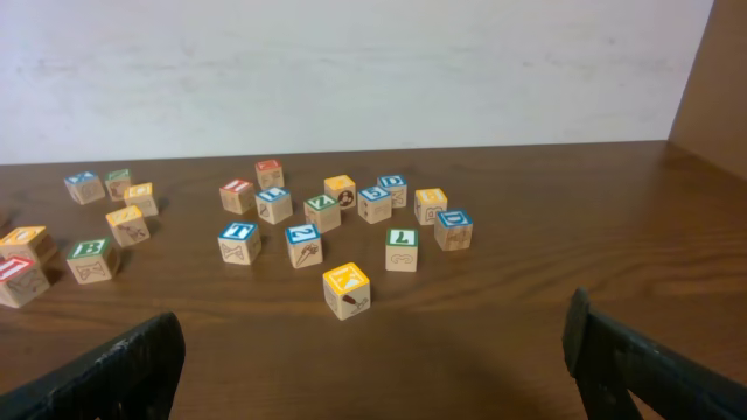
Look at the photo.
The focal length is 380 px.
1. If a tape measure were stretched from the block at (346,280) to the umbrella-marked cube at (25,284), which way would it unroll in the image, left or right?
left
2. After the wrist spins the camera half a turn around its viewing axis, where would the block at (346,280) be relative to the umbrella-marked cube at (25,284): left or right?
left
